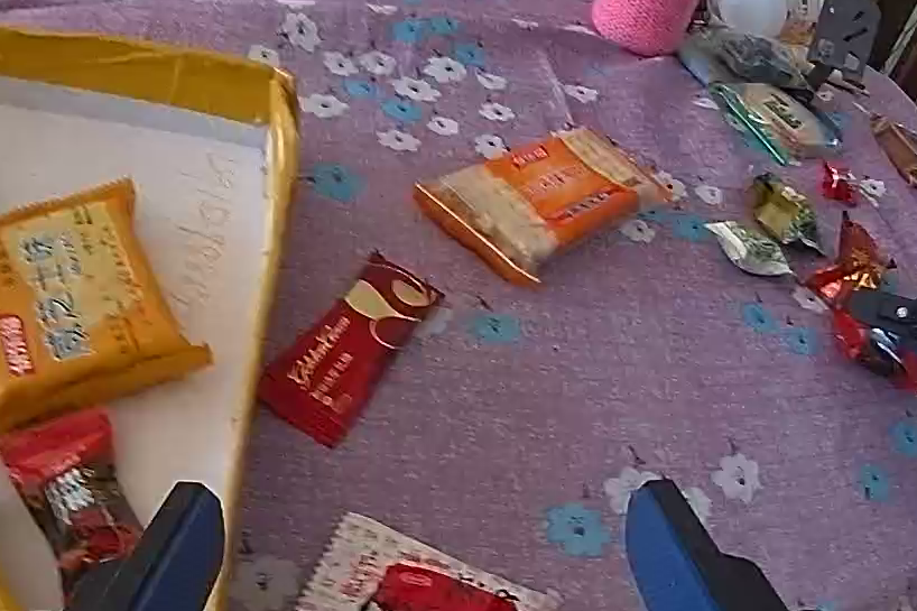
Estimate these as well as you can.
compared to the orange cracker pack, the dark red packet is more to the left in this shot.
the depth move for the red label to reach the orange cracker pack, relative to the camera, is farther
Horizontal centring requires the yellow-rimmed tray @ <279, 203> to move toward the right.
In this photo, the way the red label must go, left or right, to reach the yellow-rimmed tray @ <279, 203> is left.
